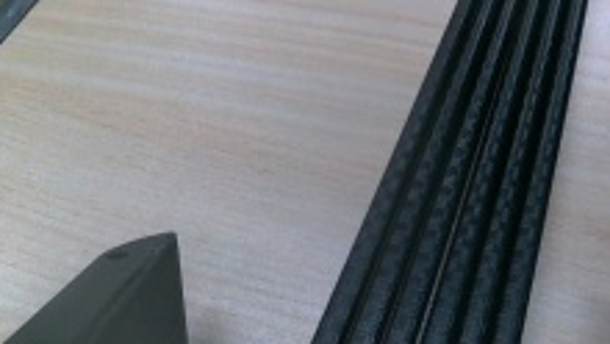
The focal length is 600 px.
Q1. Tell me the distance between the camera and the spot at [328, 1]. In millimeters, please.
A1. 152

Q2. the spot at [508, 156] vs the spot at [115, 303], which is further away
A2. spot at [508, 156]

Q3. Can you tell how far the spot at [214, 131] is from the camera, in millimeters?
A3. 131

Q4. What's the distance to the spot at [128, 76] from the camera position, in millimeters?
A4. 142

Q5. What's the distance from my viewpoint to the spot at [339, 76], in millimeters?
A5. 138

